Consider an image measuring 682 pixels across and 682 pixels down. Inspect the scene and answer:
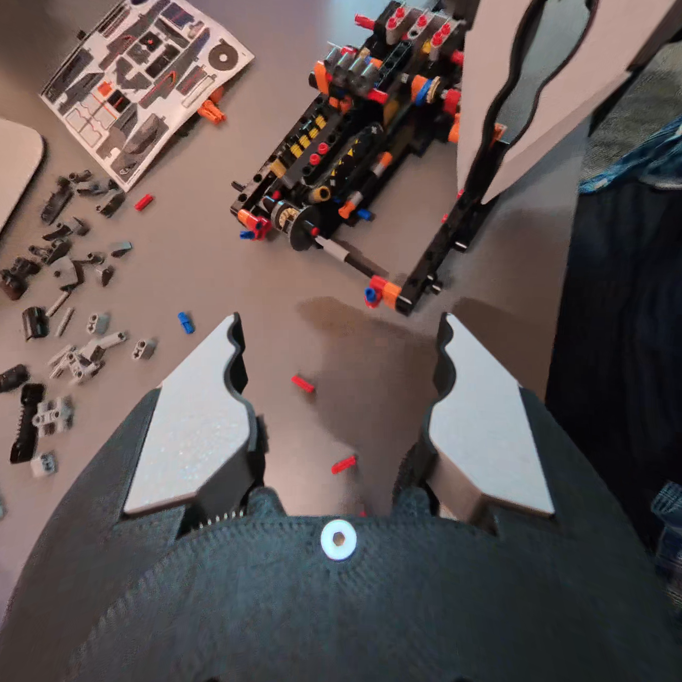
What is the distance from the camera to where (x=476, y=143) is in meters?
0.139

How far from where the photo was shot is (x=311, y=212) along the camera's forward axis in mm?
175

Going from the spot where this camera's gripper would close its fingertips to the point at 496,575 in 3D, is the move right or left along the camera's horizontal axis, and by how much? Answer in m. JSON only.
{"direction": "right", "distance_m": 0.024}

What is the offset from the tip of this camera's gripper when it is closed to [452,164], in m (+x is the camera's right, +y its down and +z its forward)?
(0.074, -0.101, 0.038)

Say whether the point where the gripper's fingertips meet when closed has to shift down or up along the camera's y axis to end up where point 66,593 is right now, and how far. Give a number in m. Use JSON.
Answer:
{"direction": "down", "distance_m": 0.056}

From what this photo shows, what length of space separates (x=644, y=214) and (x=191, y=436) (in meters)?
0.389

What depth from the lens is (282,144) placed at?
18.6 cm

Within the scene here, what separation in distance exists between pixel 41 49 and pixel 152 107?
0.576 ft

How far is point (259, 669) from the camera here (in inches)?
1.45

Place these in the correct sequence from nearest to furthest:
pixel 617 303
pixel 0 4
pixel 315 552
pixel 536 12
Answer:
pixel 315 552, pixel 536 12, pixel 617 303, pixel 0 4

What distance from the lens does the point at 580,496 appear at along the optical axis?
0.059 metres

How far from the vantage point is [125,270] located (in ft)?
0.725

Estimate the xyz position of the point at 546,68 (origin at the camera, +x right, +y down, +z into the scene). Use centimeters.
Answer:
(13.6, -18.0, 18.9)

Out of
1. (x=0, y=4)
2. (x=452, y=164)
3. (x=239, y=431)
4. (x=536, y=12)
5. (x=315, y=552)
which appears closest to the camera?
(x=315, y=552)

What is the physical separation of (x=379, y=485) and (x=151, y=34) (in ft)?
1.326

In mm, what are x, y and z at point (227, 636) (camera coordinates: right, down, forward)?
(-16, 41, 39)

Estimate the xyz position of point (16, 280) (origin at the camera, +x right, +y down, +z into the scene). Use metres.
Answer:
(-0.262, -0.049, 0.231)

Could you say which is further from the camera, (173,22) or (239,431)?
(173,22)

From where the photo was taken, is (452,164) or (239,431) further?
(452,164)

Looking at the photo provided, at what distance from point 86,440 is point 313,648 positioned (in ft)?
0.795

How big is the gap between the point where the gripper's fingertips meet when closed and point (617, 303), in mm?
252

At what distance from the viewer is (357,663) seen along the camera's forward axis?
0.037 meters

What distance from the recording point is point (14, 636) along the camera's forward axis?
0.042 metres

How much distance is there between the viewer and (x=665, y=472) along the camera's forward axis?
0.622 feet

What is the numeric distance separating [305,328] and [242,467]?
0.127 metres

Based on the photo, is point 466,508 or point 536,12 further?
point 536,12

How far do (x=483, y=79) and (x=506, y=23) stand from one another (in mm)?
17
